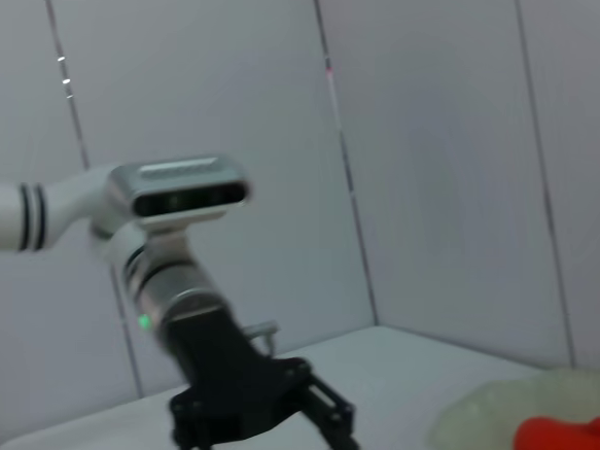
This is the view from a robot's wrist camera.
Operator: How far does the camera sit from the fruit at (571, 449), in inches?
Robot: 17.0
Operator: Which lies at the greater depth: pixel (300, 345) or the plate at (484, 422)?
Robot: pixel (300, 345)
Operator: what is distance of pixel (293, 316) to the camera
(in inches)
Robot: 39.8
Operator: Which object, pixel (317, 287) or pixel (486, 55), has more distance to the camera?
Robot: pixel (317, 287)
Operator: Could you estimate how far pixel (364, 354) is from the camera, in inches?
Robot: 36.0
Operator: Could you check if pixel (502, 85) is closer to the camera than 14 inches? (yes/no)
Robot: No.
